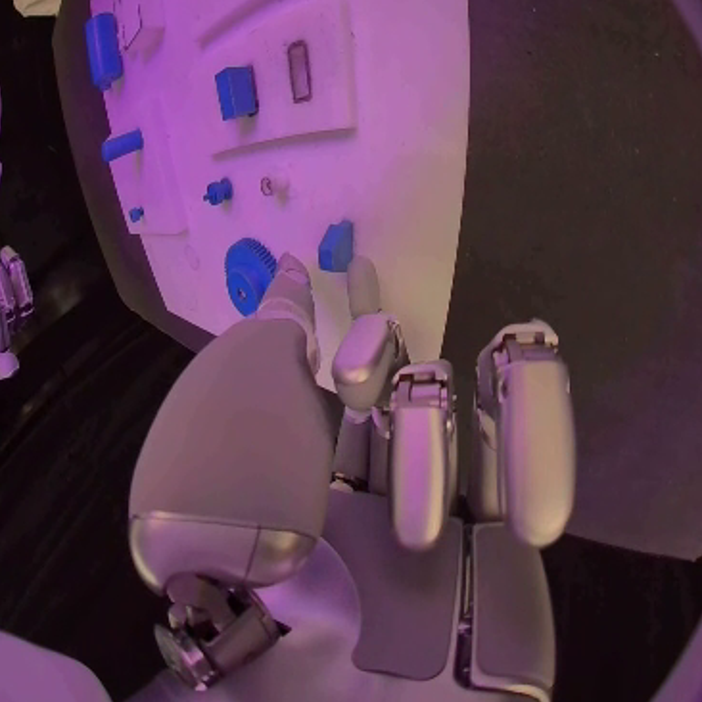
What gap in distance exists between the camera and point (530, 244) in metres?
0.106

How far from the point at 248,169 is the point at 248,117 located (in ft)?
0.105

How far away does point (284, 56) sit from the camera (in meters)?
0.095

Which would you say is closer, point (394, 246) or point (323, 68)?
point (323, 68)

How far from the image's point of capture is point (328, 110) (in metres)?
0.105

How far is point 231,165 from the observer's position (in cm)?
15.3

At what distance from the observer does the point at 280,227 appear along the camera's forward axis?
0.537 ft

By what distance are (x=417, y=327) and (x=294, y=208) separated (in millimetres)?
96

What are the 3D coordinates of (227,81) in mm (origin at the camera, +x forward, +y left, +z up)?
(96, 61, 111)

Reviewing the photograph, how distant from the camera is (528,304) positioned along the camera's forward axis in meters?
0.120

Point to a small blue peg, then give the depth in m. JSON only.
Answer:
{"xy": [336, 244], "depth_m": 0.128}

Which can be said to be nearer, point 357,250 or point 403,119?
point 403,119

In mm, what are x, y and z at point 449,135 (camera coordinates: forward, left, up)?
(97, -46, 76)

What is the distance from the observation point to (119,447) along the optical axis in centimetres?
50.0

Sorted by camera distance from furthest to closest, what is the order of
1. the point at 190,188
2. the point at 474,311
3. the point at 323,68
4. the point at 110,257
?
the point at 110,257 > the point at 190,188 > the point at 474,311 > the point at 323,68

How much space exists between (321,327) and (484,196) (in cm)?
12.9

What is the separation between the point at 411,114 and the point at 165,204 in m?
0.221

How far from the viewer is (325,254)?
0.128 meters
